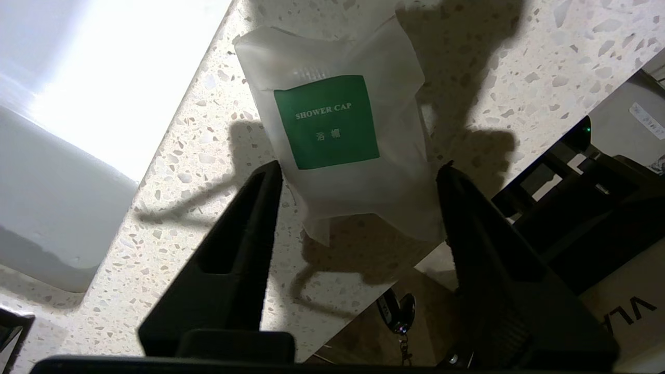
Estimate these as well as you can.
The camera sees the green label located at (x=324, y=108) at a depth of 11.0 cm.
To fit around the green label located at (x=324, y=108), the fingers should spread 3.0 cm.
